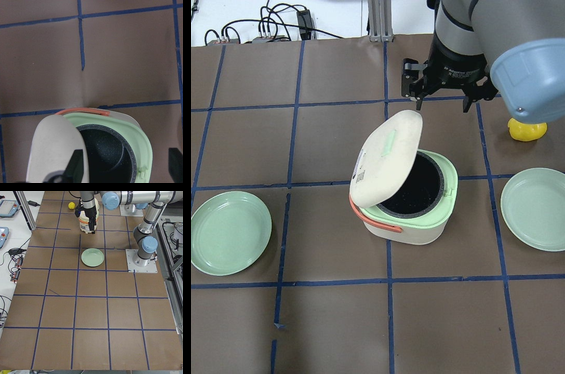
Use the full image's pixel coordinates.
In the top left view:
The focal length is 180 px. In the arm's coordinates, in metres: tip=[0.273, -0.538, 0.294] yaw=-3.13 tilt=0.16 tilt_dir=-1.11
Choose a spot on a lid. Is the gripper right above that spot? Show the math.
Lid: at (56, 149)
Going straight down, the gripper lands at: (125, 132)
Error right in the image ≈ -0.096 m
Error up in the image ≈ -0.015 m
Image right, in the arm's axes = (cos(yaw), sin(yaw)) = (cos(-3.13), sin(-3.13)) = (-1.000, -0.012)
Image up, in the arm's axes = (-sin(yaw), cos(yaw)) = (0.012, -1.000)
Move = error right × image right + error up × image up = -0.096 × (-1.000, -0.012) + (-0.015) × (0.012, -1.000) = (0.096, 0.016) m
Target = tip + move = (0.273, -0.538) + (0.096, 0.016) = (0.369, -0.522) m
Distance to move = √(0.096² + 0.016²) = 0.097 m
Lined up (within 0.02 m)? 0.097 ≥ 0.02, so no
